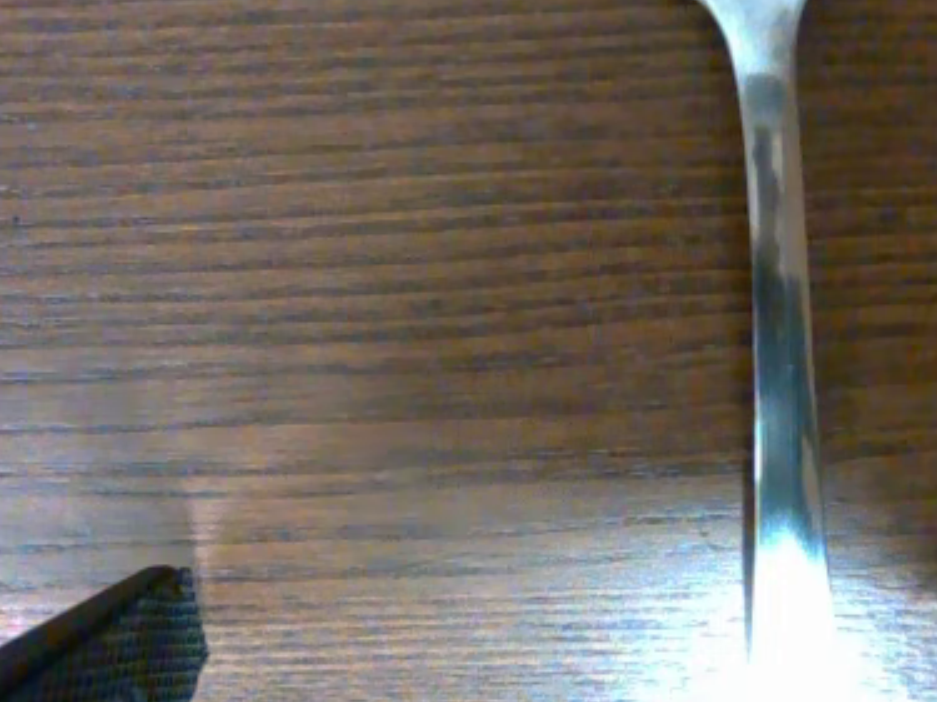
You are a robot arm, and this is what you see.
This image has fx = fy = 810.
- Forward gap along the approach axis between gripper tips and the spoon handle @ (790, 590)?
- Roughly 0.6 cm
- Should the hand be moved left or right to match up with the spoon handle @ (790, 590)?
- Right
